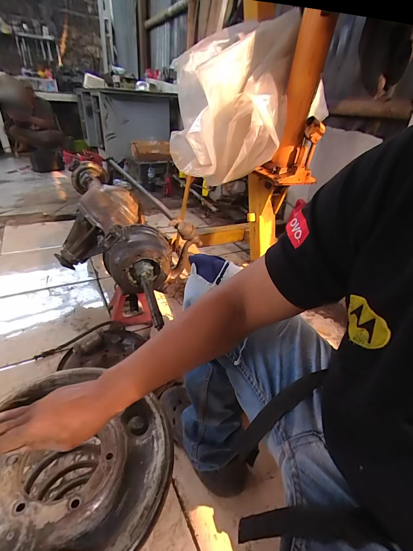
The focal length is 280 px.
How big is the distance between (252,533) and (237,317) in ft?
0.849

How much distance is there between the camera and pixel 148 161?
2.524 m

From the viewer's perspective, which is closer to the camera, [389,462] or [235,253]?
[389,462]

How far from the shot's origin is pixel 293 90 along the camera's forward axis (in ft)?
2.456

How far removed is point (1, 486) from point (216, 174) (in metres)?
0.797

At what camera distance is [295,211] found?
5.031 ft

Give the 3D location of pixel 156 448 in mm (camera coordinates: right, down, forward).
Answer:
(-67, 233, 373)

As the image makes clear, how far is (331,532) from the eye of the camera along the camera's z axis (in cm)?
26.6

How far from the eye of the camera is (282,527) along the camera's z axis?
0.293m

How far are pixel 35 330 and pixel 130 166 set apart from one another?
1875mm

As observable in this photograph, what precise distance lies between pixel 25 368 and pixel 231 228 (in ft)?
3.461

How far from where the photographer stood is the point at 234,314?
0.343 m

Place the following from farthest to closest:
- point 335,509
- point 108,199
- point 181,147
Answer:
point 108,199, point 181,147, point 335,509

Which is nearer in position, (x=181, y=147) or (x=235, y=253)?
(x=181, y=147)

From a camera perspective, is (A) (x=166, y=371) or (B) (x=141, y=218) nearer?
(A) (x=166, y=371)

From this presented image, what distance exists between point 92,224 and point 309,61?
0.805 meters

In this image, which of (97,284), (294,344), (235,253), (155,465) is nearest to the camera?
(155,465)

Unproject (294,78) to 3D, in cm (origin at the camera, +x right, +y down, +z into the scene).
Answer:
(23.2, -52.2, 74.4)

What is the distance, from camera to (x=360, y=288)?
253 millimetres

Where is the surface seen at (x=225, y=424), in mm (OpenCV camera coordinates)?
(37, 301, 558)

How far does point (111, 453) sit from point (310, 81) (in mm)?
905

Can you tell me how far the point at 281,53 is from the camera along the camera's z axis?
28.04 inches

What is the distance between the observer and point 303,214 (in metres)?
0.297
